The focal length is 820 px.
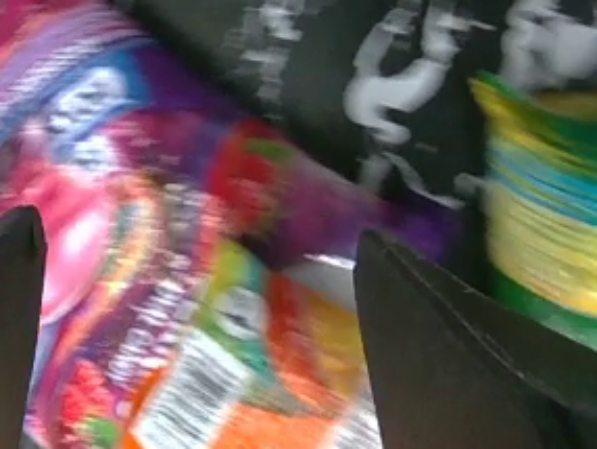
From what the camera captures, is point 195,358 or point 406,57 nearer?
point 195,358

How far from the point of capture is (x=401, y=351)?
0.120m

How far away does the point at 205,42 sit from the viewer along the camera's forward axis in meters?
0.235

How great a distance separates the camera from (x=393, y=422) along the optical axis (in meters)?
0.126

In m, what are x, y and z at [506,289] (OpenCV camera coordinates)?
(0.052, 0.016, 0.217)

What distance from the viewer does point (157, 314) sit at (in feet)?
0.705

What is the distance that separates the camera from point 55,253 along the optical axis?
0.222 meters

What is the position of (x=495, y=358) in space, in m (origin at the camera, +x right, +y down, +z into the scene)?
(0.021, 0.014, 0.092)

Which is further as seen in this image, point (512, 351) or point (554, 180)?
point (554, 180)

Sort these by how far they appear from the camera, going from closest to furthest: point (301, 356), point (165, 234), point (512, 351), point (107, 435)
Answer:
point (512, 351) → point (301, 356) → point (165, 234) → point (107, 435)

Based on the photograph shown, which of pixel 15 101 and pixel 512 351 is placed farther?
pixel 15 101

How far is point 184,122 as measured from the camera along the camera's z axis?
207 mm

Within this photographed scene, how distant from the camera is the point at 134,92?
0.209 m

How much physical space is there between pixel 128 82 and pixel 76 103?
0.015 metres

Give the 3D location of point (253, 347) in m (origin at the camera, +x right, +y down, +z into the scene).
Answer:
(-0.011, 0.028, 0.189)

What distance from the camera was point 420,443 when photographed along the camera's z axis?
0.365ft

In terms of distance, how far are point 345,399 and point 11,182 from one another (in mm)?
110

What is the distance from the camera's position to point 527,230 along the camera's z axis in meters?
0.208

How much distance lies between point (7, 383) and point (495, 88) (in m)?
0.140

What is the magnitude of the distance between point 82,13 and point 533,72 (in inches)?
4.78

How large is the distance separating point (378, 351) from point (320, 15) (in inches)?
4.81

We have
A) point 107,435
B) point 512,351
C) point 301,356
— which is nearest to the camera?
point 512,351

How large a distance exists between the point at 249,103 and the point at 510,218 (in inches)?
3.07
